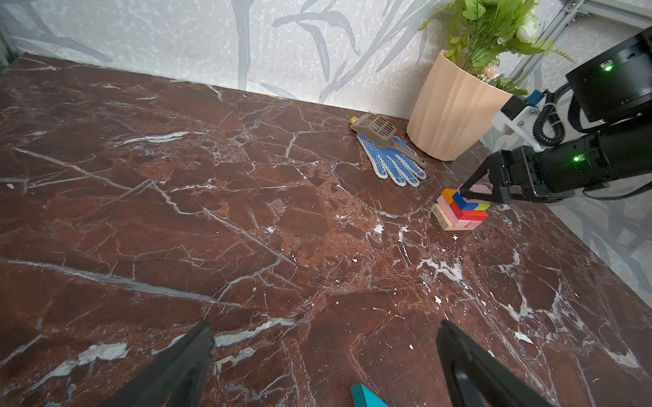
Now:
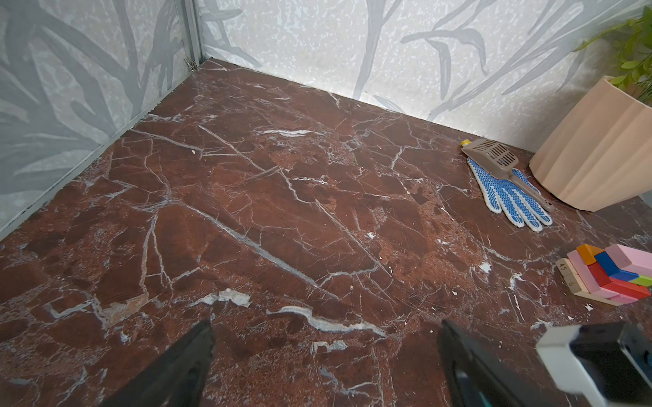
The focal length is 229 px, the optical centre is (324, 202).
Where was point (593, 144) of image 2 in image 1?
[442, 107]
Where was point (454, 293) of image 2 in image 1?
[355, 260]
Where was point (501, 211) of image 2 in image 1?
[387, 176]
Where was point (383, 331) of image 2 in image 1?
[291, 320]
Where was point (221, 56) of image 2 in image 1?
[44, 51]
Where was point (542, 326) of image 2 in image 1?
[425, 263]
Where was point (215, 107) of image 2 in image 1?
[42, 120]
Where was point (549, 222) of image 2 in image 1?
[424, 176]
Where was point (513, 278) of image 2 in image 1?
[401, 231]
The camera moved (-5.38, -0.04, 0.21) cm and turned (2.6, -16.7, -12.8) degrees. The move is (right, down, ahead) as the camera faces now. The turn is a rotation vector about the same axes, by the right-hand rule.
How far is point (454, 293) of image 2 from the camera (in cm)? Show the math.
In image 1: (355, 260)
Lens distortion: small
Corrected for the turn = (355, 260) rotated by (-2.6, 16.7, 12.8) degrees = (411, 290)
Parallax in x = 411 - 454 = -43 px
Pixels from centre = 411 - 324 = 87 px
Depth = (focal length * move right - pixels from centre * move ahead) / parallax = (229 * (-5.38) - 87 * 0.21) / (-43) = (-1232.02 - 18.27) / (-43) = -1250.29 / (-43) = 29.1 cm
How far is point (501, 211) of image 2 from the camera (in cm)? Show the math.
In image 1: (387, 176)
Lens distortion: small
Corrected for the turn = (387, 176) rotated by (-2.6, 16.7, 12.8) degrees = (471, 208)
Parallax in x = 471 - 501 = -30 px
Pixels from centre = 471 - 324 = 147 px
Depth = (focal length * move right - pixels from centre * move ahead) / parallax = (229 * (-5.38) - 147 * 0.21) / (-30) = (-1232.02 - 30.87) / (-30) = -1262.89 / (-30) = 42.1 cm
